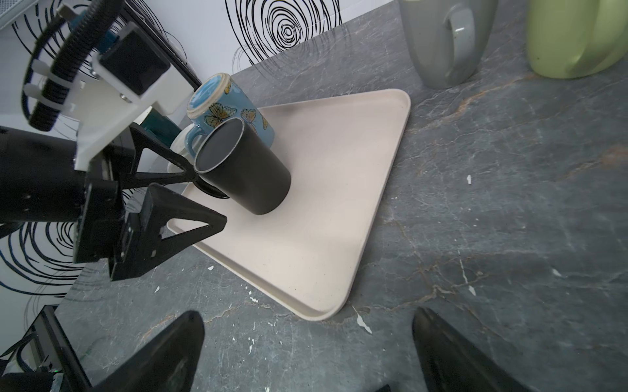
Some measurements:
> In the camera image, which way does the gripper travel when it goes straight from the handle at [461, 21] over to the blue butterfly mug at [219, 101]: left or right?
left
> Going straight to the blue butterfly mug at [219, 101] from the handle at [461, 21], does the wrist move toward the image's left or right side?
left
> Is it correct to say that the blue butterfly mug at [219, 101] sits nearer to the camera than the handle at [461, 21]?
no
